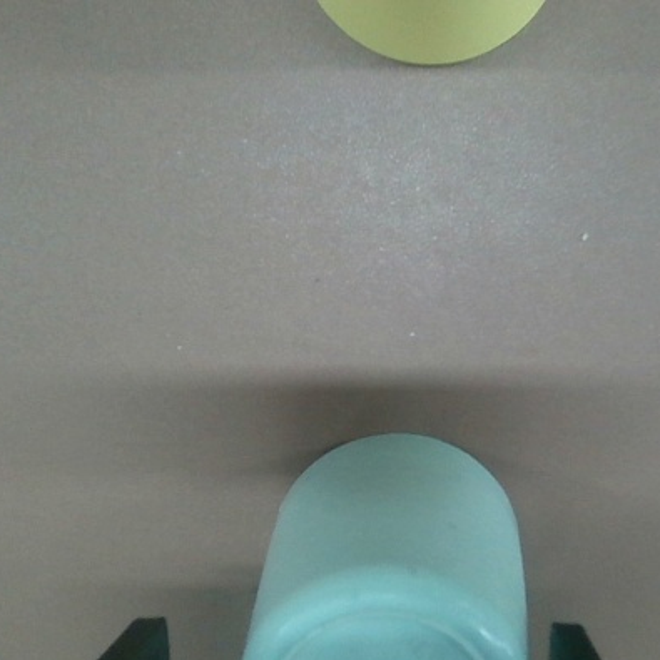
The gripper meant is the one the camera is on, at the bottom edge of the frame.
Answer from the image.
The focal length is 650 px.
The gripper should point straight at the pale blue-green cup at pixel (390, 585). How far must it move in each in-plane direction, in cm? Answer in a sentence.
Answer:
You point straight at the pale blue-green cup at pixel (390, 585) after moving 0.7 centimetres right and 3.2 centimetres up.
